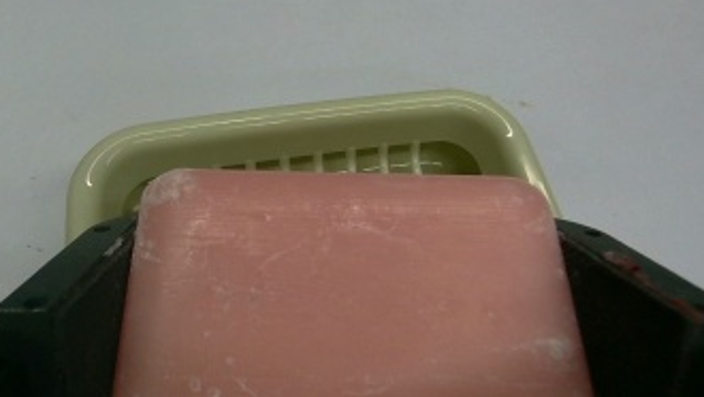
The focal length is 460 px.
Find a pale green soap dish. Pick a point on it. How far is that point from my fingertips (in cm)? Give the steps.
Where the fingertips would meet: at (331, 244), depth ≈ 11.4 cm
Pale green soap dish: at (286, 135), depth ≈ 12.7 cm
Ahead = object depth - fingertip depth = 12.7 - 11.4 = 1.3 cm
Right of the fingertips ≈ -1.1 cm
Down from the fingertips ≈ -2.9 cm
Total distance = sqrt(ahead^2 + right^2 + down^2) = sqrt(1.3^2 + (-1.1)^2 + (-2.9)^2) = 3.4 cm
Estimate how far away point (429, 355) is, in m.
0.063
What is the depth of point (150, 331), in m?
0.065
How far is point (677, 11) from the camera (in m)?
0.192
